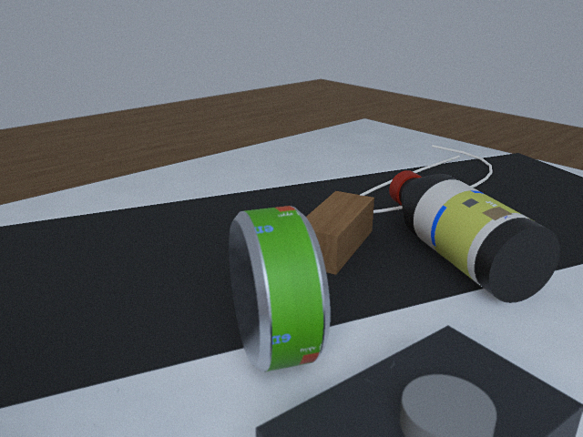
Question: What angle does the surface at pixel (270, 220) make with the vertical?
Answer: 83°

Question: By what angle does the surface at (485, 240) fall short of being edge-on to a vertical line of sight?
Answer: 34°

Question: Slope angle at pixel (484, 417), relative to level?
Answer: 0°

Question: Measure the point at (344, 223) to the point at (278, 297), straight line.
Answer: 15.9 centimeters

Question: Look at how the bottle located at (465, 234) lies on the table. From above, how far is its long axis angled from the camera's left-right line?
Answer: 71°

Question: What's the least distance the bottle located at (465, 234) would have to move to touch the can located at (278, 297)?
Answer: 12.0 centimeters

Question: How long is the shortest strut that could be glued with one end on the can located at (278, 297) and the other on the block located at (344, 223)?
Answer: 5.7 centimeters

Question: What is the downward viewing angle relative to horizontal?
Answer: 24°

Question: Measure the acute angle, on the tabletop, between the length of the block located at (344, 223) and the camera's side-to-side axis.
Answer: 64°

